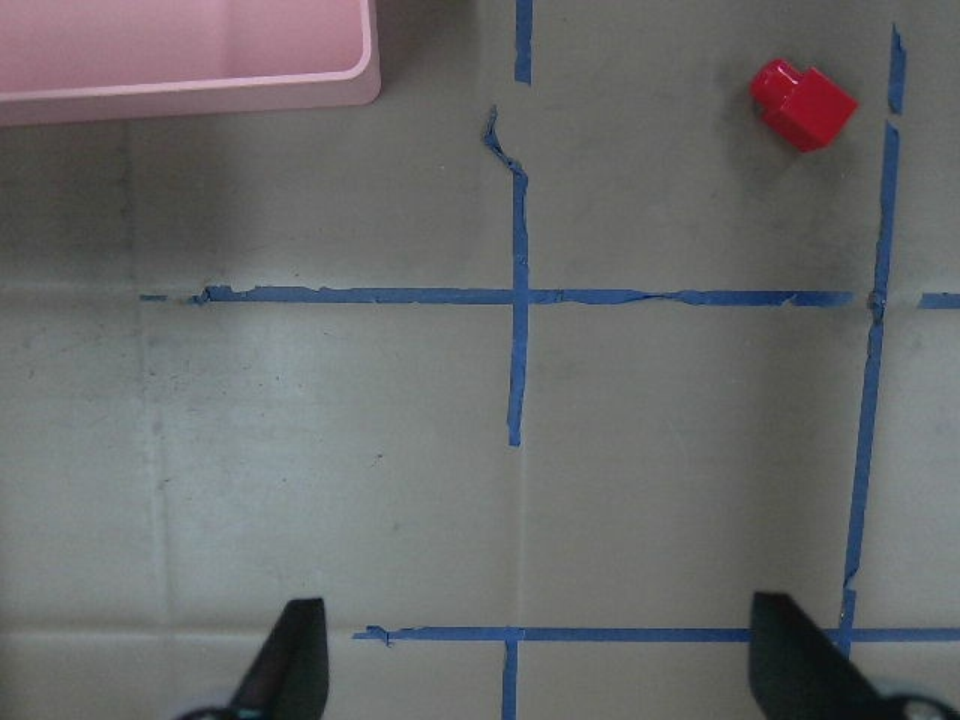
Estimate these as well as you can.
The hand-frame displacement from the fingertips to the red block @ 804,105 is 176 millimeters to the right, 182 millimeters up and 272 millimeters forward.
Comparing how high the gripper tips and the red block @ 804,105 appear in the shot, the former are lower.
